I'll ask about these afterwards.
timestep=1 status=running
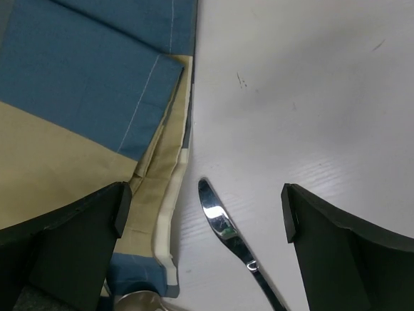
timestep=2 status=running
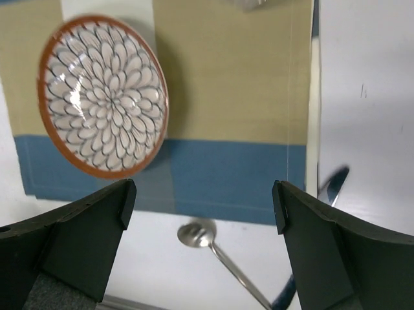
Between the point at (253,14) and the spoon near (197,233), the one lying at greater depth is the spoon near (197,233).
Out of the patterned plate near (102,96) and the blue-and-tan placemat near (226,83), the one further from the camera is the patterned plate.
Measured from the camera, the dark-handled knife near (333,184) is 0.286 m away.
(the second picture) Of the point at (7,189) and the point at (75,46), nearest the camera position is the point at (75,46).
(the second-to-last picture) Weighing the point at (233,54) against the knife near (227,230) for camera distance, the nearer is the point at (233,54).
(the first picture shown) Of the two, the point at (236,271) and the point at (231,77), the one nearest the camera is the point at (231,77).
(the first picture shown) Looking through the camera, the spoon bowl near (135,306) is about 0.313 m away.
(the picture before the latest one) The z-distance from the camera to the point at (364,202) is 0.275 m.
